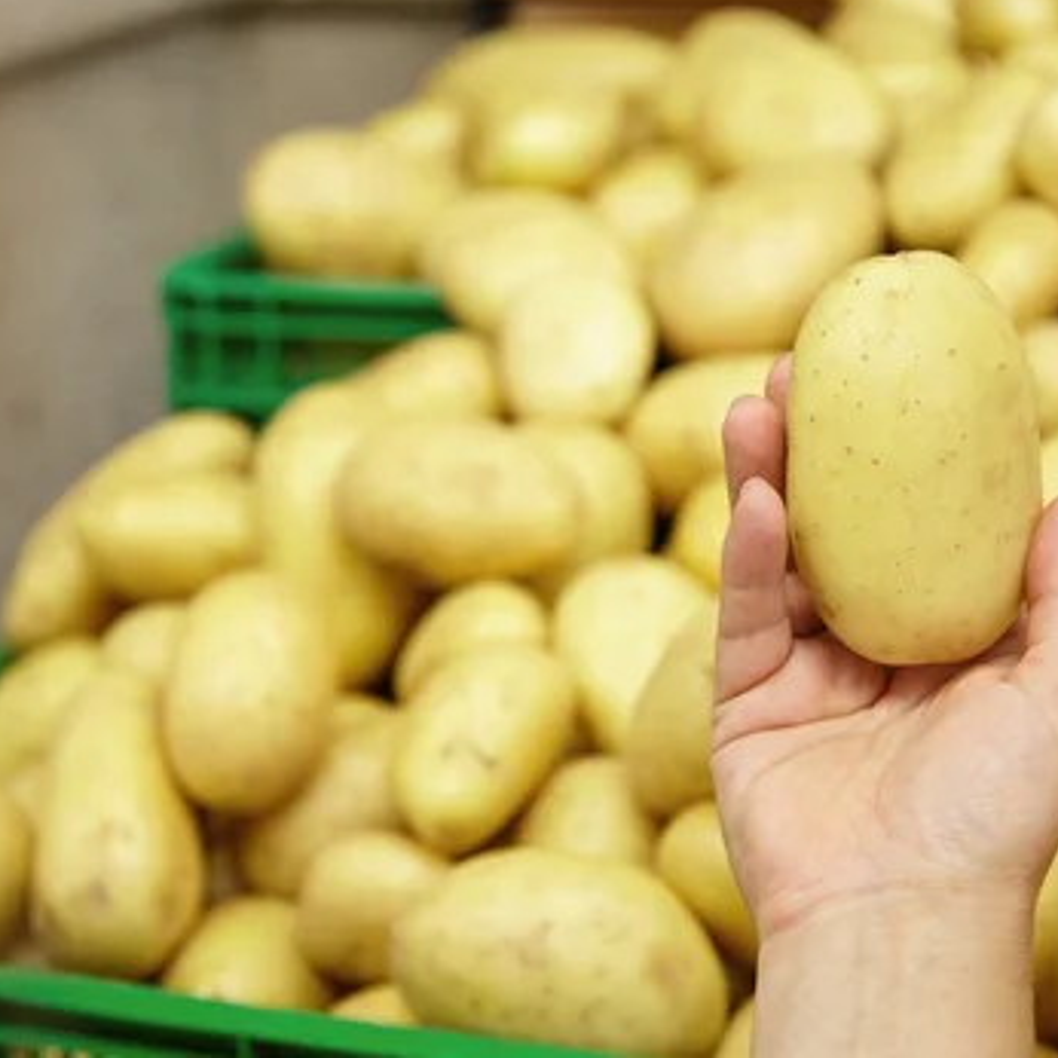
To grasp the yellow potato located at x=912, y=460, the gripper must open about 6.2cm.
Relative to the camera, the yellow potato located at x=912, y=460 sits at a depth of 78.7cm.
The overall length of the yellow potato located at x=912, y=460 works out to 10.3cm.
